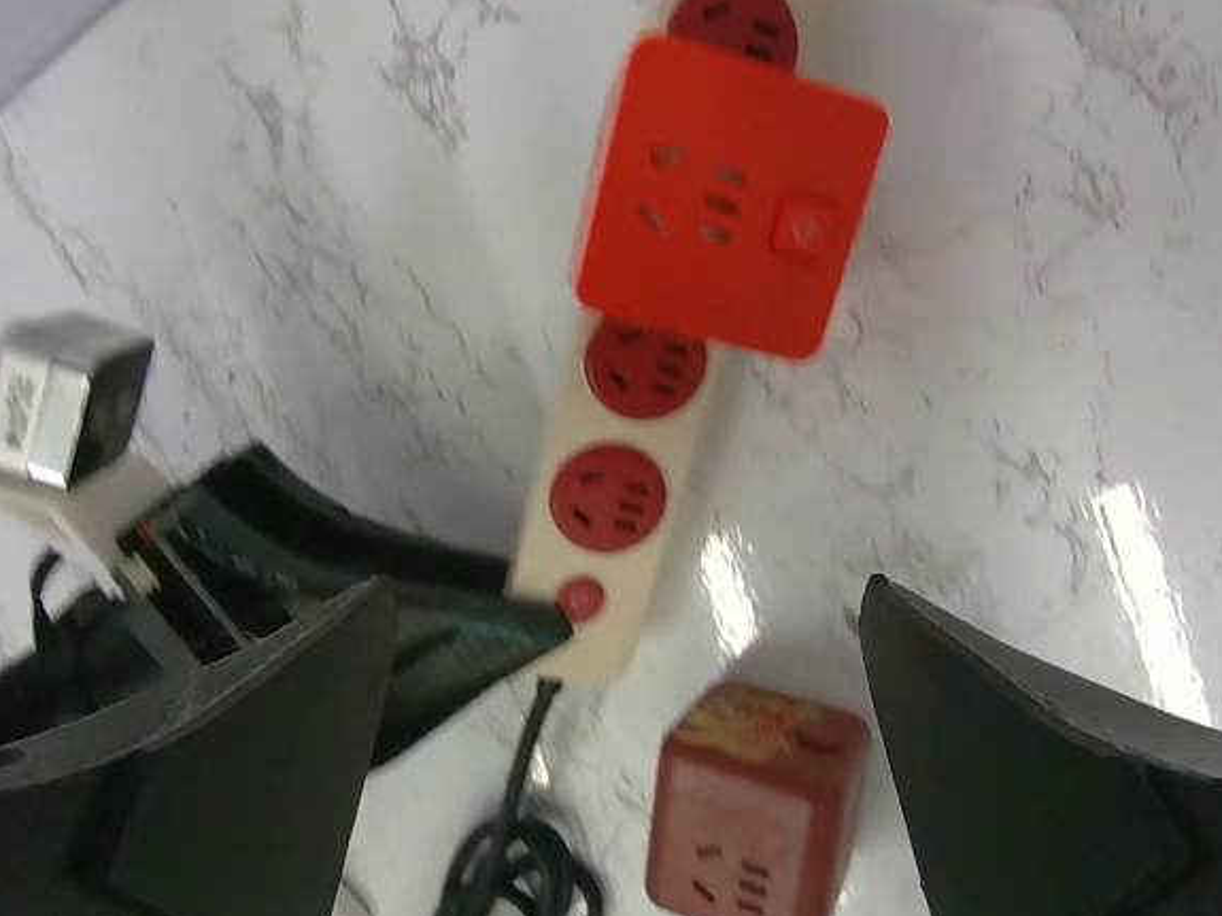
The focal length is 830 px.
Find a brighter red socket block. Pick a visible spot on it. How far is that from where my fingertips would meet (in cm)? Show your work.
Where the fingertips would meet: at (625, 605), depth ~ 14.9 cm
Brighter red socket block: at (736, 166), depth ~ 17.6 cm
Ahead = object depth - fingertip depth = 17.6 - 14.9 = 2.7 cm
Right of the fingertips ~ 2.3 cm
Down from the fingertips ~ -8.9 cm
Distance = sqrt(ahead**2 + right**2 + down**2) = sqrt(2.7**2 + 2.3**2 + (-8.9)**2) = 9.6 cm
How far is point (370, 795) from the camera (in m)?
0.378
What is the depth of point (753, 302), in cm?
18.5
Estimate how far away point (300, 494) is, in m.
0.284
